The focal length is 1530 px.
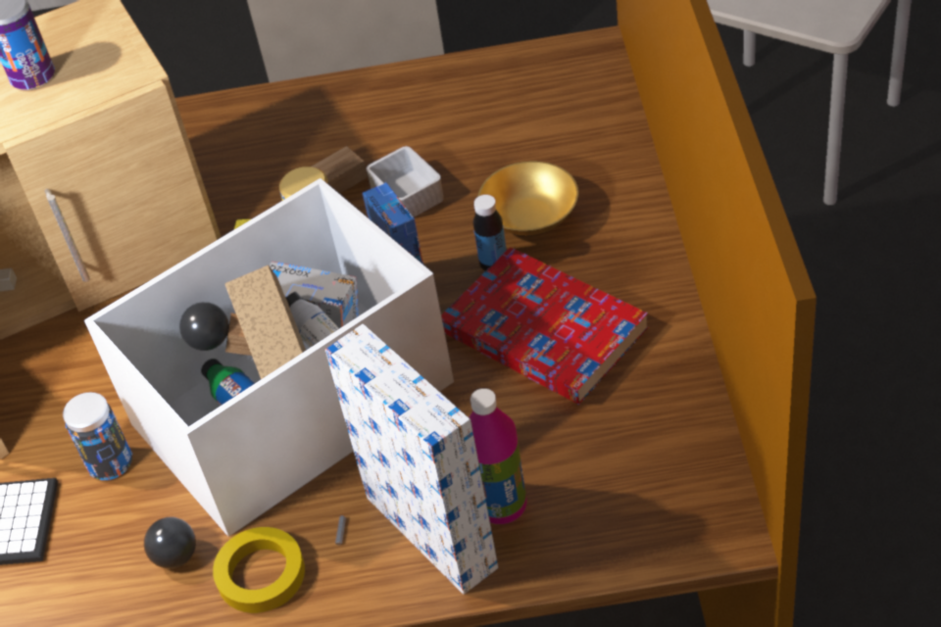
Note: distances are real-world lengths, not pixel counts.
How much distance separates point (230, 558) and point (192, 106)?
0.967 metres

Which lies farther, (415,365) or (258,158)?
(258,158)

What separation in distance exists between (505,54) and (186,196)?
0.656m

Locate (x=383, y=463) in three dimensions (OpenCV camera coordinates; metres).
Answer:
(-0.106, 0.184, 1.877)

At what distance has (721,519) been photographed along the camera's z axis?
194.3 cm

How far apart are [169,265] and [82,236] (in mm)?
157

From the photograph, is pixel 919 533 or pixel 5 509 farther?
pixel 919 533

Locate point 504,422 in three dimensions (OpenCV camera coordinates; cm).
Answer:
(4.1, 13.3, 186.7)

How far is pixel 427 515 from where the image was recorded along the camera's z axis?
184.7 cm

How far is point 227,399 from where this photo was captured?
2.078m

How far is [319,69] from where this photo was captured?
3.626 meters

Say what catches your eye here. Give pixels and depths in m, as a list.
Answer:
- bowl [531,196]: 2.380 m
- book [544,324]: 2.161 m

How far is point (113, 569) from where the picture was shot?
2.001 meters

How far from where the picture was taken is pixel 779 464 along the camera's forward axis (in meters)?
1.764

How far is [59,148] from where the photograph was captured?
212.6 centimetres

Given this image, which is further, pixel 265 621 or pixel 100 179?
pixel 100 179

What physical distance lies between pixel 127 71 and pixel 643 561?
99.4cm

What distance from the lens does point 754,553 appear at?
190.4 centimetres
